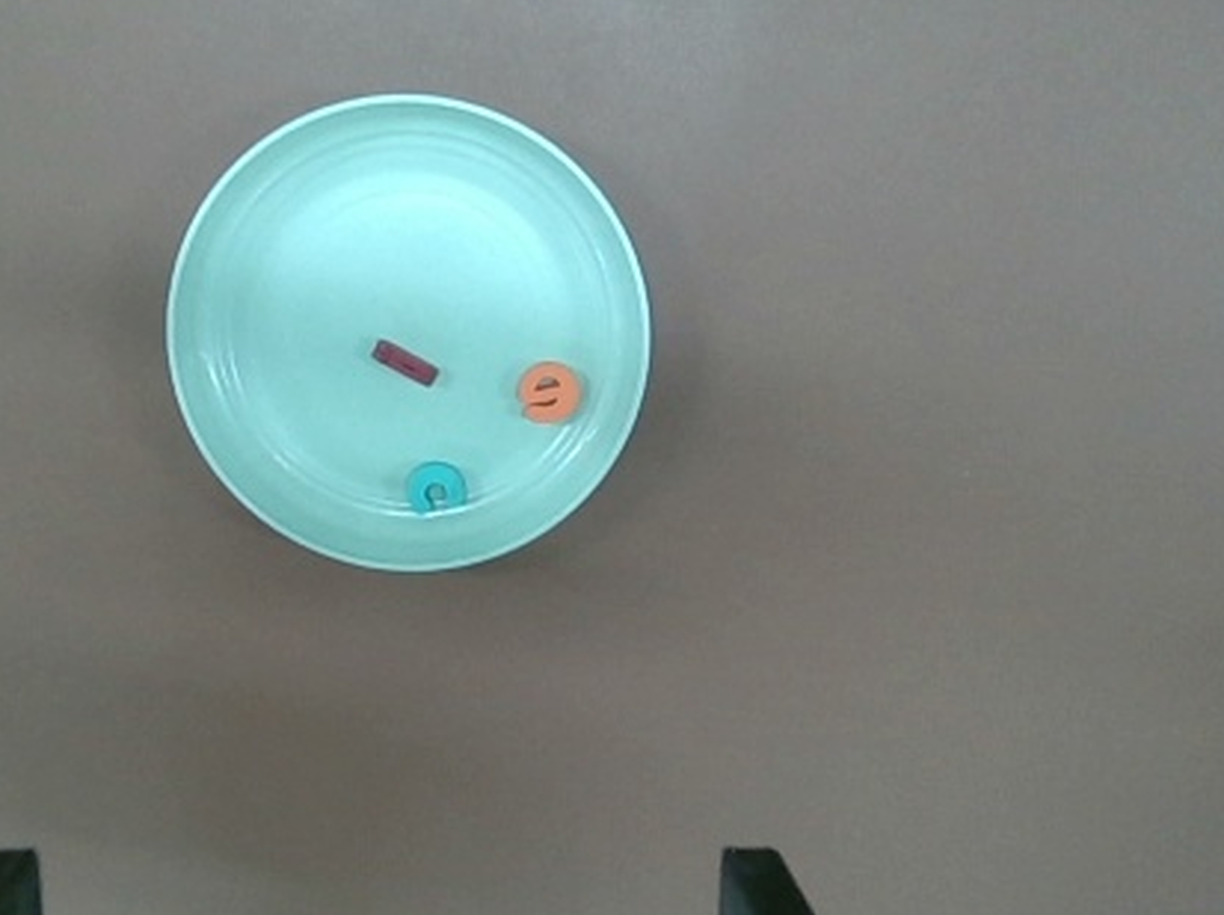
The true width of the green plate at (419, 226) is 19.5 cm.
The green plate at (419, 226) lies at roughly 47.6 cm from the camera.
